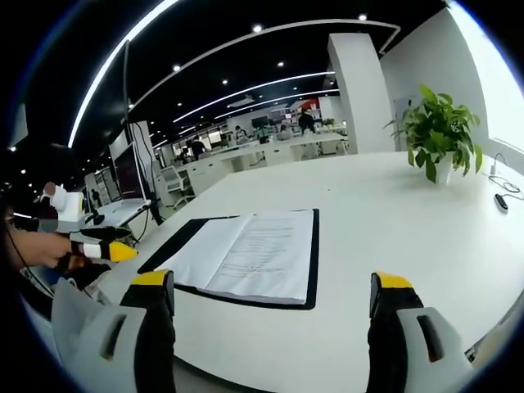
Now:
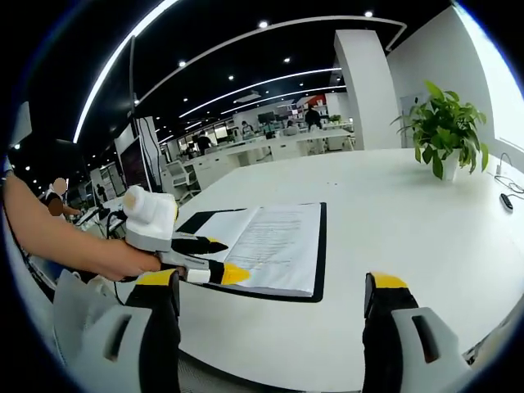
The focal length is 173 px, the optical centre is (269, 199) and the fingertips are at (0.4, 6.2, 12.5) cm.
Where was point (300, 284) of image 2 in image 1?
[293, 292]
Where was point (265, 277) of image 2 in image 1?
[259, 285]
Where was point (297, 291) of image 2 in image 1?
[290, 299]
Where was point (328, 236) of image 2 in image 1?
[320, 244]
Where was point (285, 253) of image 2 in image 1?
[278, 261]
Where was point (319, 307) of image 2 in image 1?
[313, 314]
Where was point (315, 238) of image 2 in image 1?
[308, 245]
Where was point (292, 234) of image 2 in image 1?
[285, 242]
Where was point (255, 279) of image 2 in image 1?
[249, 287]
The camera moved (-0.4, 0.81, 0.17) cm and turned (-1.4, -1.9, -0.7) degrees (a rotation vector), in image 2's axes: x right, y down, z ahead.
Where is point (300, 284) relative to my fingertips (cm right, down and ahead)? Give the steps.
Same point in image 1: (293, 292)
Lens distortion: too large to triangulate
Estimated depth ≈ 24.2 cm
Right of the camera ≈ 4.9 cm
Down from the camera ≈ 13.1 cm
Offset = (right, down, depth) − fingertips = (4.9, 13.1, 24.2) − (0.4, 6.2, 12.5) = (4.5, 6.9, 11.7) cm
Between the fingers? no
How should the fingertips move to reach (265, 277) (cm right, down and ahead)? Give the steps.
Same point in image 1: (259, 285)
Lens distortion: small
Corrected for the turn = (259, 285) rotated by (1.4, 1.9, 0.7) degrees = (264, 280)
Parallax in y = 280 − 277 = 3 px, too small to triangulate
Estimated depth ≈ 27.3 cm
Right of the camera ≈ -0.6 cm
Down from the camera ≈ 13.1 cm
Offset = (right, down, depth) − fingertips = (-0.6, 13.1, 27.3) − (0.4, 6.2, 12.5) = (-1.0, 6.9, 14.8) cm
Between the fingers? no
